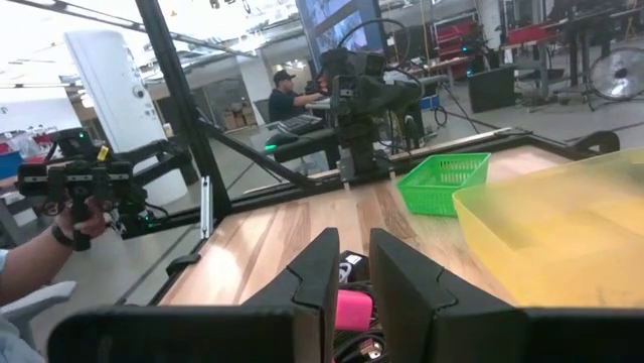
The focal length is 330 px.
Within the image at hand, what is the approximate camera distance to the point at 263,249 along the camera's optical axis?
57.7 cm

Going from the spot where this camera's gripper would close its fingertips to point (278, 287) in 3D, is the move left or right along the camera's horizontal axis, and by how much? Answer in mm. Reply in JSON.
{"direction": "left", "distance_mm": 20}

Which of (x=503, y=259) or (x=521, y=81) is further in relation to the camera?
(x=521, y=81)

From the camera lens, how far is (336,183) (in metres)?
0.774

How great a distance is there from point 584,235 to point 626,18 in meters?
4.617

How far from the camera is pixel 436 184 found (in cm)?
63.4

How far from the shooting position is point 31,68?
11.912ft

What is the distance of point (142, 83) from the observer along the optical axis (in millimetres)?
3437

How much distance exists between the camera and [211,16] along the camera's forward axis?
3.942m

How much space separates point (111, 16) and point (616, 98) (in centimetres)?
541.7

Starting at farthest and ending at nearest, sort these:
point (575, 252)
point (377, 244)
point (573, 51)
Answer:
point (573, 51), point (575, 252), point (377, 244)

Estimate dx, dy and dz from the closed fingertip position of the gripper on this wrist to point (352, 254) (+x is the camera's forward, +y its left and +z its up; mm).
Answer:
(315, -28, -74)

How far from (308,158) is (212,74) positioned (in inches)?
136.88

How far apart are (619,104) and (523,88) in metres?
0.889

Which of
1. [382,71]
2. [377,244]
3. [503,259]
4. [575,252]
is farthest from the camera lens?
[382,71]

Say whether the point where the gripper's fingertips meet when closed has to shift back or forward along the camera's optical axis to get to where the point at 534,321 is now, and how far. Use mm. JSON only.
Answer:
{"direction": "back", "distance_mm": 74}

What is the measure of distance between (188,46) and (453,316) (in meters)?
4.653

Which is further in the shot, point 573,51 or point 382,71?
point 573,51

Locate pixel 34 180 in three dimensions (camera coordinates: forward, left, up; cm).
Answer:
(60.6, 54.0, 0.4)

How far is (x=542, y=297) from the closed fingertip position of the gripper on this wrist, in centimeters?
26.1

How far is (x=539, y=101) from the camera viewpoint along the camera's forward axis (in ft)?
12.390

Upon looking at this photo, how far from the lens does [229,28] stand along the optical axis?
13.063 feet

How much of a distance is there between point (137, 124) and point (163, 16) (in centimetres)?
320.9

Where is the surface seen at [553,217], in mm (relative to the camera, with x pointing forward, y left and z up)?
(436, -311, -46)

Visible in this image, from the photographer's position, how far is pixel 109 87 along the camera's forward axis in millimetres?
3298

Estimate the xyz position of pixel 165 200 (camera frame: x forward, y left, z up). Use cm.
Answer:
(350.4, 169.2, -18.2)
